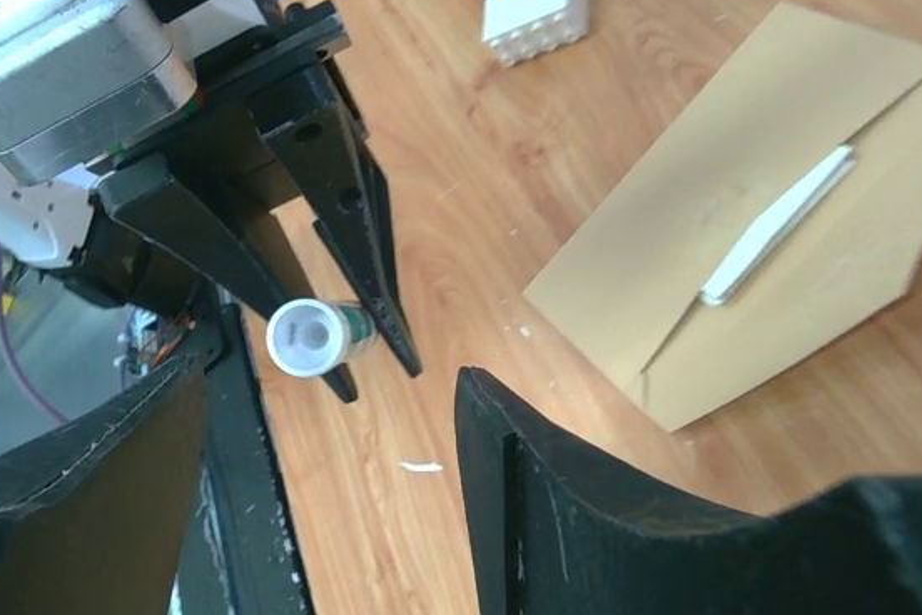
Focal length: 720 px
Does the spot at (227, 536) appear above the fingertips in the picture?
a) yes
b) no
b) no
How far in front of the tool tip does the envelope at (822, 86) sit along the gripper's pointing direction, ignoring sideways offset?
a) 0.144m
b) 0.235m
b) 0.235m
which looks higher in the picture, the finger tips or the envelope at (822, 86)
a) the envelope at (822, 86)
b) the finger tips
a) the envelope at (822, 86)
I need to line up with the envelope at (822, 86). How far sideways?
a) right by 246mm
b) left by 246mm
a) right by 246mm
